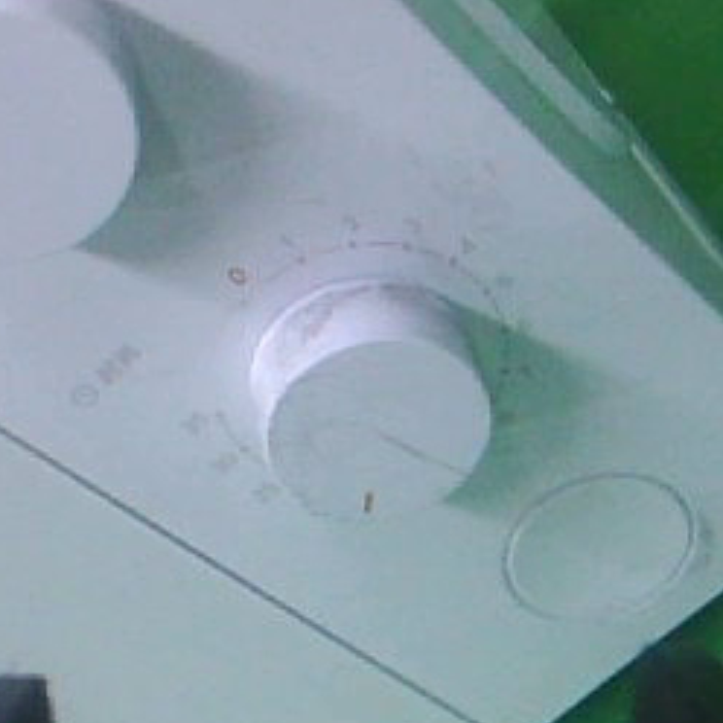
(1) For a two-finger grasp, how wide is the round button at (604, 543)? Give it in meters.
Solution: roughly 0.035 m
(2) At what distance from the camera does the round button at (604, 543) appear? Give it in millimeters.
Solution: roughly 266 mm
